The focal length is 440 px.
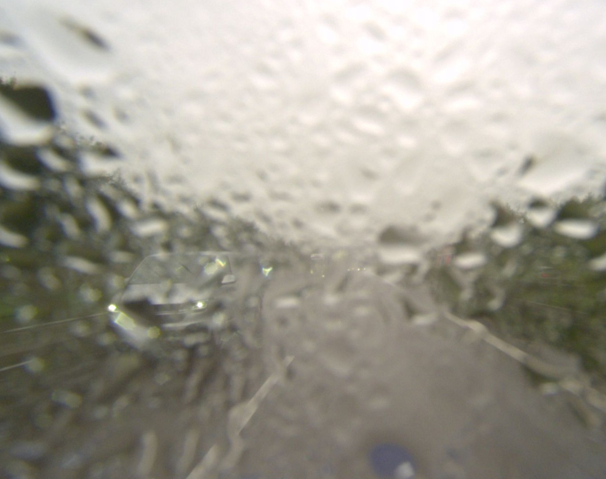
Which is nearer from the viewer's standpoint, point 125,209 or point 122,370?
point 122,370

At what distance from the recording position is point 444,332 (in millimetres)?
10143

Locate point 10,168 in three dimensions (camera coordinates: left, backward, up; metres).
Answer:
(15.70, -26.87, 3.68)

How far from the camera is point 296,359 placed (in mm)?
7420

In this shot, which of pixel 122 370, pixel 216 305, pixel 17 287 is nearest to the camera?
pixel 122 370

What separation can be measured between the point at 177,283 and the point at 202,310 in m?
0.66

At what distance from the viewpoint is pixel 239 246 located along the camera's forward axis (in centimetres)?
7120

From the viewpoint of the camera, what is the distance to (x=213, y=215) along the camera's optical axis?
6428 centimetres

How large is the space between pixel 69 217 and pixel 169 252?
994 centimetres

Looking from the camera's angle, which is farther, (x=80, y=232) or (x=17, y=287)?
(x=80, y=232)

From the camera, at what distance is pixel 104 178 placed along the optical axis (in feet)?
116

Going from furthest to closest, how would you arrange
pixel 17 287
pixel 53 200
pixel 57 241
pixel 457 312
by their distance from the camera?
pixel 57 241, pixel 53 200, pixel 17 287, pixel 457 312

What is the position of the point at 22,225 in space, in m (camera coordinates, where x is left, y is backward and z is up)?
(17.14, -30.24, 0.65)

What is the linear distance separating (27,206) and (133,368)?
1228 inches

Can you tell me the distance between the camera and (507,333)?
9325 millimetres

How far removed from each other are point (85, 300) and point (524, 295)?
75.1ft

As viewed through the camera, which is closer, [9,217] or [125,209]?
[9,217]

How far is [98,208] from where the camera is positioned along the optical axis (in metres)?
35.0

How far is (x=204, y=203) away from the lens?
210 ft

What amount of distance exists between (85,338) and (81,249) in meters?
24.5

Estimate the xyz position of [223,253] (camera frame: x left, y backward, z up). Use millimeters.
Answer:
(9988, -60628, -2157)

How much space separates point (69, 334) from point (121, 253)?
86.9 feet

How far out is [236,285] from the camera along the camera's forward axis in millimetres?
9124
